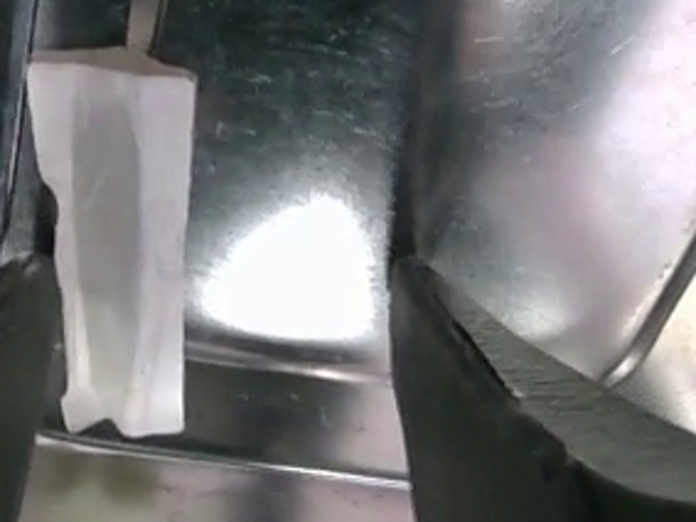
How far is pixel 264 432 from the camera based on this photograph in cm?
17.7

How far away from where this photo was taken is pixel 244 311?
0.159m

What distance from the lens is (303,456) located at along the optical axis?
0.181m

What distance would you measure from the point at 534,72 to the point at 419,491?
5.9 centimetres

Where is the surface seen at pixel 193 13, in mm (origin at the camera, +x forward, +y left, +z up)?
(125, 21, 33)

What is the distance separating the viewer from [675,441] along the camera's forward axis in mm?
85

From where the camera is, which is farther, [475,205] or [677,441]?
[475,205]

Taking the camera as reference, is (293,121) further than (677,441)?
Yes

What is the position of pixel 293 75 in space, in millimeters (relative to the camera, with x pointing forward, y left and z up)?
(132, 8, 26)

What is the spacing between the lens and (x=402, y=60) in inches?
5.20

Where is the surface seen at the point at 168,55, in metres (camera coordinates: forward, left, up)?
(0.128, 0.025, 0.028)

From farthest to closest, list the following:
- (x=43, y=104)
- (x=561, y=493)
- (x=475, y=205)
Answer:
1. (x=475, y=205)
2. (x=43, y=104)
3. (x=561, y=493)

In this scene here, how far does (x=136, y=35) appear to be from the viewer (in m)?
0.126

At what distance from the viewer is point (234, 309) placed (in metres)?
0.158

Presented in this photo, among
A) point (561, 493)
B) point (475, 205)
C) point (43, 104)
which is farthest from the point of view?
point (475, 205)

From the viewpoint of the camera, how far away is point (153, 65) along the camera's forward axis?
128 mm

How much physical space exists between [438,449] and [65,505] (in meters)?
0.084

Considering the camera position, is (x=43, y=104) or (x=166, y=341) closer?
(x=43, y=104)

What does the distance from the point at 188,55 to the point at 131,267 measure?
0.037 m

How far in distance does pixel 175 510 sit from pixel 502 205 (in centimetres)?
8.1

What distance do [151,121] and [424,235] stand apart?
47mm

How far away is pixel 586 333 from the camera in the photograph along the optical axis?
0.169 meters
